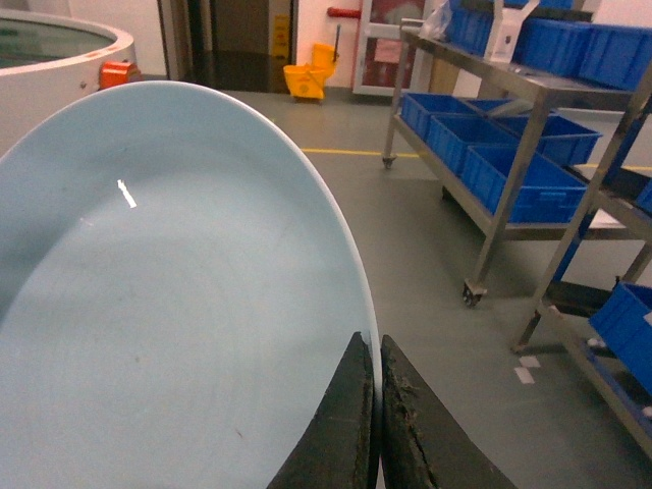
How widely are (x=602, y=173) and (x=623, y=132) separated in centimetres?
11.6

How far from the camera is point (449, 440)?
67 millimetres

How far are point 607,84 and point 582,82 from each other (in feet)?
0.262

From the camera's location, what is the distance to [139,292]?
13.8 cm

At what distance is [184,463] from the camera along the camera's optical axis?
0.116 metres

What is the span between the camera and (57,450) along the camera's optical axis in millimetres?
130

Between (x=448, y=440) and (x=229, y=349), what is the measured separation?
73 mm

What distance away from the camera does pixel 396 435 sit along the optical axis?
0.074m

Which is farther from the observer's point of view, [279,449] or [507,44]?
[507,44]

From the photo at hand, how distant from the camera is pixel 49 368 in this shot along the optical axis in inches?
5.61

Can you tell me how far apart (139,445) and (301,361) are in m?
0.060

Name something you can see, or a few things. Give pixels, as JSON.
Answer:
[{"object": "blue tray", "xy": [477, 142]}]

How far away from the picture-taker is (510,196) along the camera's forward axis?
1.459m

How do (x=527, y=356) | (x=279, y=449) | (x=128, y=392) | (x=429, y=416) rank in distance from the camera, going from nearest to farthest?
(x=429, y=416)
(x=279, y=449)
(x=128, y=392)
(x=527, y=356)

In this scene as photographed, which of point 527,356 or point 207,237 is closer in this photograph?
point 207,237

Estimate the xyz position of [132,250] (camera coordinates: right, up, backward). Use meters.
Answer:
(-0.069, 0.001, -0.142)

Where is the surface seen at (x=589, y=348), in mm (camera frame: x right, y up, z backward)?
(785, -291, -1231)

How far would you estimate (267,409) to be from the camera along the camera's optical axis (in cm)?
11.2
